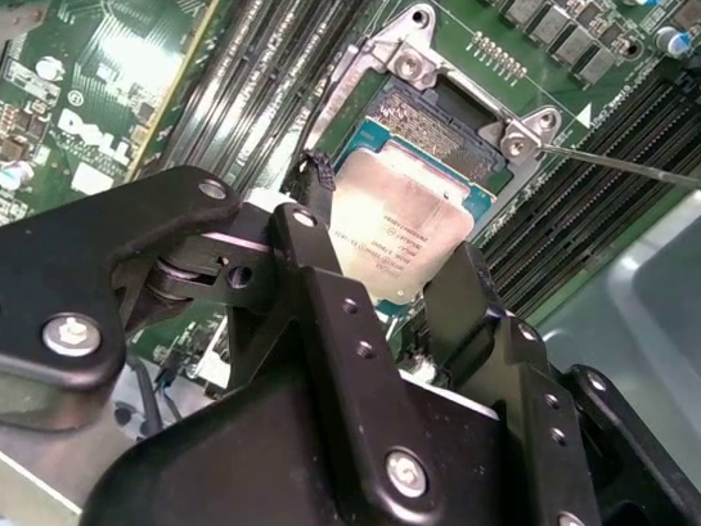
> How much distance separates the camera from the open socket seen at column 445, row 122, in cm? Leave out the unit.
17.5
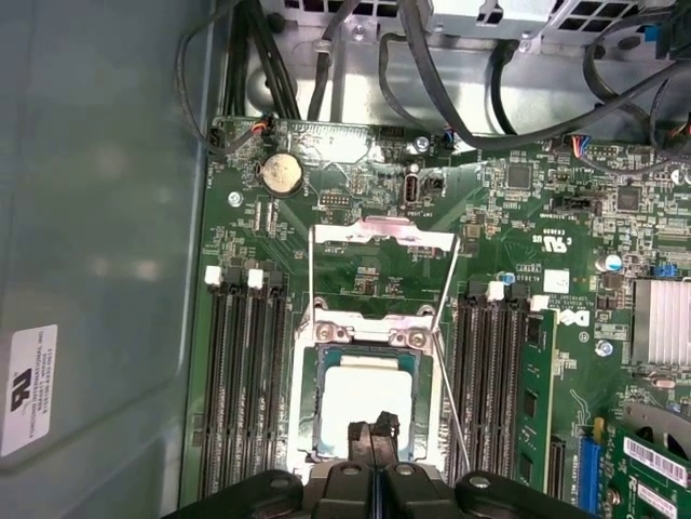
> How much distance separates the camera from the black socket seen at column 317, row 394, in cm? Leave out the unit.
21.6
